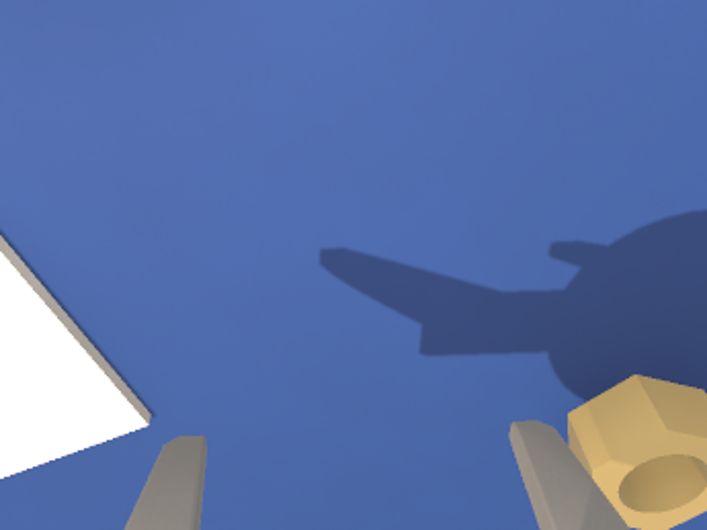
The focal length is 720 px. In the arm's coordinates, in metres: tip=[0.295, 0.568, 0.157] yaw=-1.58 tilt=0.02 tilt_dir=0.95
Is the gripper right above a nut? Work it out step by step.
Nut: pixel (646, 432)
Where the gripper would land: (335, 220)
Error right in the image ≈ 0.081 m
Error up in the image ≈ -0.056 m
Image right, in the arm's axes = (cos(yaw), sin(yaw)) = (cos(-1.58), sin(-1.58)) = (-0.009, -1.000)
Image up, in the arm's axes = (-sin(yaw), cos(yaw)) = (1.000, -0.009)
Move = error right × image right + error up × image up = 0.081 × (-0.009, -1.000) + (-0.056) × (1.000, -0.009) = (-0.057, -0.080) m
Goal = tip + move = (0.295, 0.568) + (-0.057, -0.080) = (0.238, 0.488) m
Distance to move = √((-0.057)² + (-0.080)²) = 0.098 m
Lined up (within 0.02 m)? 0.098 ≥ 0.02, so no
